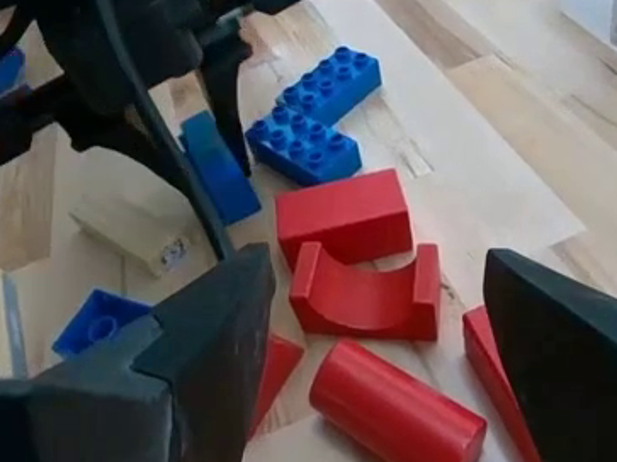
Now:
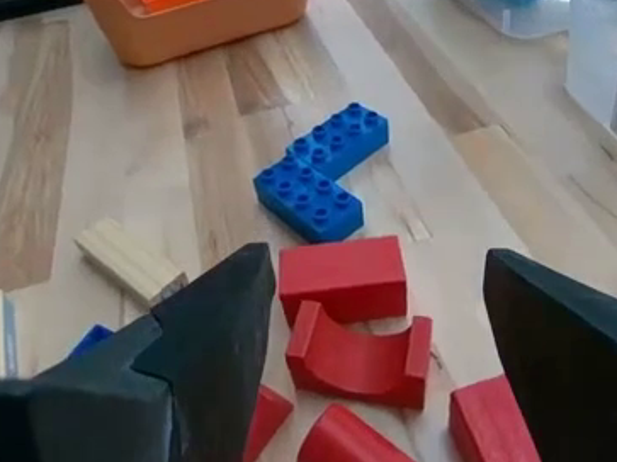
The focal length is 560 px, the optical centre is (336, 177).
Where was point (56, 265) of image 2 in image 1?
[55, 240]
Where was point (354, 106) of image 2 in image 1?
[342, 50]
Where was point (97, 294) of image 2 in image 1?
[97, 262]
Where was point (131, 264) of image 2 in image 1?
[127, 229]
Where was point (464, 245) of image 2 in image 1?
[467, 173]
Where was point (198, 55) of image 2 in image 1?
hidden
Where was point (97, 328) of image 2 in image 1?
[98, 292]
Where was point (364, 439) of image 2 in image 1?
[375, 370]
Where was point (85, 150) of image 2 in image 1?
hidden
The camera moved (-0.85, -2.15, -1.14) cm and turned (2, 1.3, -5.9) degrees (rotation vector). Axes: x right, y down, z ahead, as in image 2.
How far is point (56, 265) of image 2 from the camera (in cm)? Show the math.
Same point in image 1: (55, 240)
Lens distortion: small
Without the rotation = (55, 240) rotated by (-2, -1.3, 5.9) degrees = (32, 230)
Shift in y = 230 - 265 = -35 px
Pixels from centre = 230 - 177 = 53 px
Depth = (focal length * move down - pixels from centre * move ahead) / shift = (560 * (-2.15) - 53 * (-1.14)) / (-35) = (-1204 - (-60.42)) / (-35) = -1143.58 / (-35) = 32.7 cm
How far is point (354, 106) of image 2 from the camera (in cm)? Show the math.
Same point in image 1: (342, 50)
Lens distortion: small
Without the rotation = (342, 50) rotated by (-2, -1.3, 5.9) degrees = (341, 71)
Shift in y = 71 - 106 = -35 px
Pixels from centre = 71 - 177 = -106 px
Depth = (focal length * move down - pixels from centre * move ahead) / shift = (560 * (-2.15) - (-106) * (-1.14)) / (-35) = (-1204 - 120.84) / (-35) = -1324.84 / (-35) = 37.9 cm
